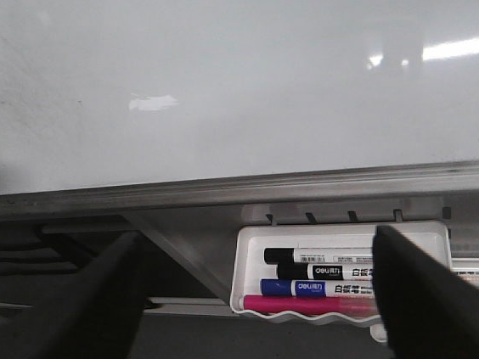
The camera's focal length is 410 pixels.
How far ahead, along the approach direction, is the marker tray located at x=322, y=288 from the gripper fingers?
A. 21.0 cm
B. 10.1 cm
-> A.
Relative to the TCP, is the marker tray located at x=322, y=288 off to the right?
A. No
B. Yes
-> B.
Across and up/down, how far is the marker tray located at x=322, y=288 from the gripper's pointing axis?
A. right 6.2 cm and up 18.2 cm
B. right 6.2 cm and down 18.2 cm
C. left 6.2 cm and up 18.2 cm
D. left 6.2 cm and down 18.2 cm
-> B.
